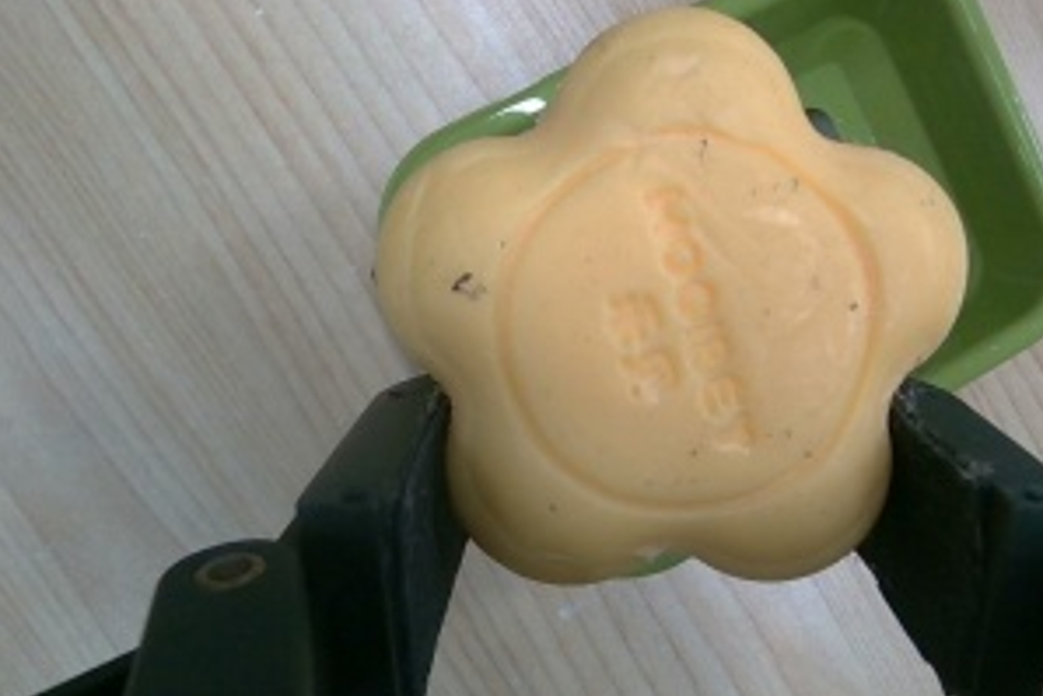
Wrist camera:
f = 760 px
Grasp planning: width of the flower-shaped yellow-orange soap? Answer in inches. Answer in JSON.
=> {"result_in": 2.0}
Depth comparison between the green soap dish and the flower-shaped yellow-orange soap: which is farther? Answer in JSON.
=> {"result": "green soap dish"}
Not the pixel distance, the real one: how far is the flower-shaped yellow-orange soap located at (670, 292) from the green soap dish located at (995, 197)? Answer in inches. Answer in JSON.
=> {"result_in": 4.9}
